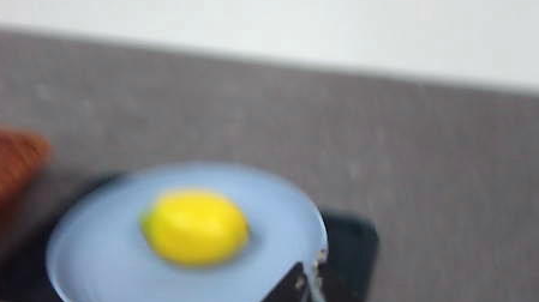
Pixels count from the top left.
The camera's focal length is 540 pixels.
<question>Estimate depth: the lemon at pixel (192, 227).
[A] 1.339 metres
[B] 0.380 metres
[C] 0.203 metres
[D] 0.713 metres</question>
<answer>[B]</answer>
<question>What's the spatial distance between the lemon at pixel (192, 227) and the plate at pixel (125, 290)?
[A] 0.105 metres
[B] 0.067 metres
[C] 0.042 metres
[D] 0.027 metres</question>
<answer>[B]</answer>
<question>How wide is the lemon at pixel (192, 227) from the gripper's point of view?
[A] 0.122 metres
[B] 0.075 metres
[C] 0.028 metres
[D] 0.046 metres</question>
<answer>[B]</answer>
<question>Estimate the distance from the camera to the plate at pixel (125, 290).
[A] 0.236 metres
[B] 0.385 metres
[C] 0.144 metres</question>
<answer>[B]</answer>
